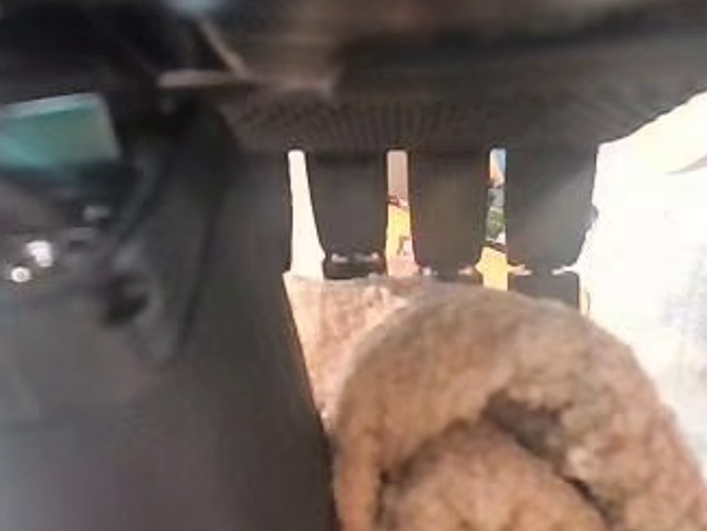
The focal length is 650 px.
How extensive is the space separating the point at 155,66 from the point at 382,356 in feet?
0.15

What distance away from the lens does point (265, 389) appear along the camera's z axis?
66mm

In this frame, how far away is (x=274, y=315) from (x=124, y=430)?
0.02 metres

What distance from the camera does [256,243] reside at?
0.216 feet

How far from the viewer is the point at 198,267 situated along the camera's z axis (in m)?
0.06

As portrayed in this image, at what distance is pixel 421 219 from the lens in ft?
0.37

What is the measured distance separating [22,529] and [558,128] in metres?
0.07

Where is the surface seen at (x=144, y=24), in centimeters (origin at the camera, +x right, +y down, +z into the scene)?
(-1.7, -1.9, 5.7)

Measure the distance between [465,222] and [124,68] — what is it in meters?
0.07

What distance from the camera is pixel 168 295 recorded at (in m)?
0.06

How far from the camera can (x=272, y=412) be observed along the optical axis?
67mm

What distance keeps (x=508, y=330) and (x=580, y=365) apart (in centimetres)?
1.0

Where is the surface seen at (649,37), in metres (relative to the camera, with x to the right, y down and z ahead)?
(0.024, -0.018, 0.054)

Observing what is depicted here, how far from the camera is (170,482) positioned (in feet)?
0.20

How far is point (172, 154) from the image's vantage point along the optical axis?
0.195 ft

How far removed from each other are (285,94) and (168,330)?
0.079 feet

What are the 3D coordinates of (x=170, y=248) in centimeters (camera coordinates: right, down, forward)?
(-1.5, -0.1, 5.7)

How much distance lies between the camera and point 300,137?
0.07 meters
